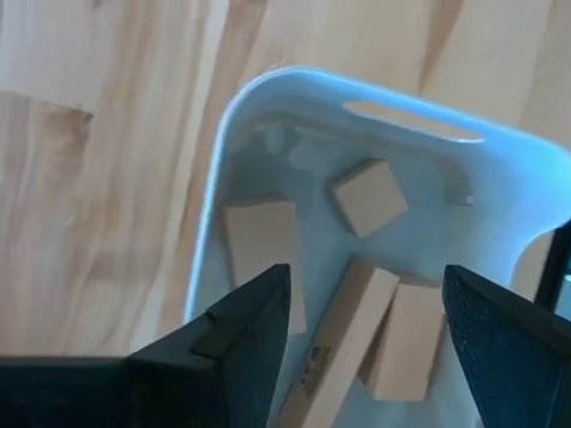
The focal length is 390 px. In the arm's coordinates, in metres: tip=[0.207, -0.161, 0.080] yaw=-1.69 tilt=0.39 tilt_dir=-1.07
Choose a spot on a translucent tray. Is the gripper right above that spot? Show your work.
Translucent tray: at (514, 155)
Where the gripper would land: (298, 231)
Offset right in the image ≈ 0.072 m
Offset up in the image ≈ 0.039 m
Image right, in the arm's axes = (cos(yaw), sin(yaw)) = (cos(-1.69), sin(-1.69)) = (-0.119, -0.993)
Image up, in the arm's axes = (-sin(yaw), cos(yaw)) = (0.993, -0.119)
Move = offset right · image right + offset up · image up = 0.072 · (-0.119, -0.993) + 0.039 · (0.993, -0.119) = (0.030, -0.076) m
Target = tip + move = (0.207, -0.161) + (0.030, -0.076) = (0.237, -0.237) m
Length of the move = √(0.030² + (-0.076)²) = 0.082 m
Lined up (within 0.02 m)? 0.082 ≥ 0.02, so no
